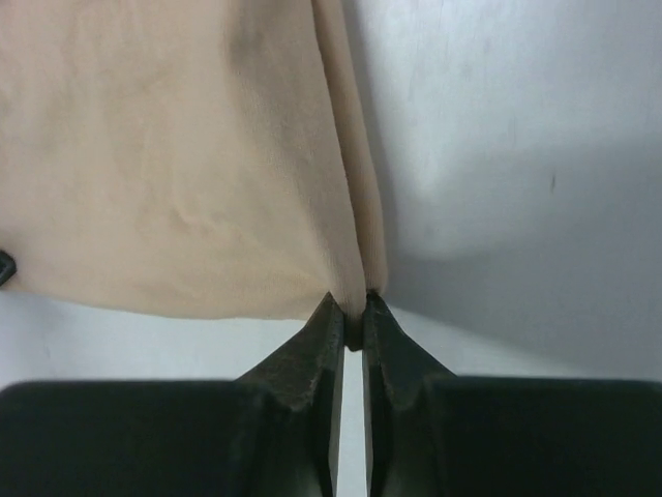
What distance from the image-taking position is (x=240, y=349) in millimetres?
206

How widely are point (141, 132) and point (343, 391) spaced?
0.411ft

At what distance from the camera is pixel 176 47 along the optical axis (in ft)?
0.472

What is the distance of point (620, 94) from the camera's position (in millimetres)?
95

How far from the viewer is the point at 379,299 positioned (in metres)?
0.133

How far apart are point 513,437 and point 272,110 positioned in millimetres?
120

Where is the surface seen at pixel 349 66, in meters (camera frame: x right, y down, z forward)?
(0.005, -0.049, 0.120)

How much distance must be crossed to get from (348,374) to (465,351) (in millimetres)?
50

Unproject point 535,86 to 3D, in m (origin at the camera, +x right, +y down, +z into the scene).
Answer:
(0.049, -0.038, 0.103)

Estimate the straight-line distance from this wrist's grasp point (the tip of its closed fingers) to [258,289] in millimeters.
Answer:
43

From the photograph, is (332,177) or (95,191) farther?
(95,191)

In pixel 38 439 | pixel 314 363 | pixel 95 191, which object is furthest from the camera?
pixel 95 191

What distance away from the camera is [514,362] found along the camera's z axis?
137 millimetres

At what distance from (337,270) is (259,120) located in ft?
0.171

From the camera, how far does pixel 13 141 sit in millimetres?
215

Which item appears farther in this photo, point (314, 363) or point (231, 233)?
point (231, 233)

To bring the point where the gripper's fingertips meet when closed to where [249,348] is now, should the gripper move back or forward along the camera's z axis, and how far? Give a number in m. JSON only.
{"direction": "forward", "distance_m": 0.053}

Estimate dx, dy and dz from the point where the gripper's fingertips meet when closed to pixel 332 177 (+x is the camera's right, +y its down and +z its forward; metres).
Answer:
(-0.007, -0.039, -0.015)

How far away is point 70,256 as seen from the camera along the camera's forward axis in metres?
0.234

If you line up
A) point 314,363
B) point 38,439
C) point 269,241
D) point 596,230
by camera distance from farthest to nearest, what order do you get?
point 269,241 → point 596,230 → point 314,363 → point 38,439

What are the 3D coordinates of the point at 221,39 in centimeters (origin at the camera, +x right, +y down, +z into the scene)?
(-3.1, -6.0, 13.1)

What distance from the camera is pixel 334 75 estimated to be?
0.123 metres

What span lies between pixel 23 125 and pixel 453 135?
7.53 inches

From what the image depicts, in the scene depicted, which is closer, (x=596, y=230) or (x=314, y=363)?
(x=314, y=363)

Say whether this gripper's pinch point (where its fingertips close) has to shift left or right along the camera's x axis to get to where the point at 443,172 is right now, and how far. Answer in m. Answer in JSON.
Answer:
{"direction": "right", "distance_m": 0.024}

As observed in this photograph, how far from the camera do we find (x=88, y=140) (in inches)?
7.41

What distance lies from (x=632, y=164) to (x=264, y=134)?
9.9cm
